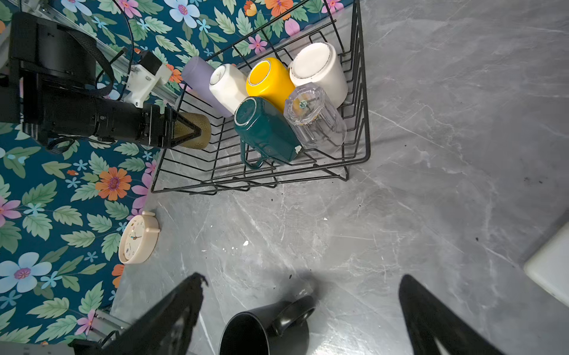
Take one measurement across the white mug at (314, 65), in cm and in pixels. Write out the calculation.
Real size ≈ 9.6 cm
Edge pixels: (296, 56), (346, 83)
Apparent size = √((346 − 296)² + (83 − 56)²) = 57 px
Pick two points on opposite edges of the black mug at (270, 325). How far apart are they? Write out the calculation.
Real size ≈ 11.1 cm
Edge pixels: (226, 325), (307, 325)
Apparent size = 307 − 226 = 81 px
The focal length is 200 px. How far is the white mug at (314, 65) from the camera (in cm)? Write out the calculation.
Distance = focal length × real size / apparent size = 200 × 9.6 / 57 = 33.7 cm
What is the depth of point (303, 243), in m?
0.34
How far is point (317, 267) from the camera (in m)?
0.32
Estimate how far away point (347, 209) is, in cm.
32.5
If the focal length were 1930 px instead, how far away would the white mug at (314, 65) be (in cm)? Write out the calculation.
Distance = focal length × real size / apparent size = 1930 × 9.6 / 57 = 325.1 cm
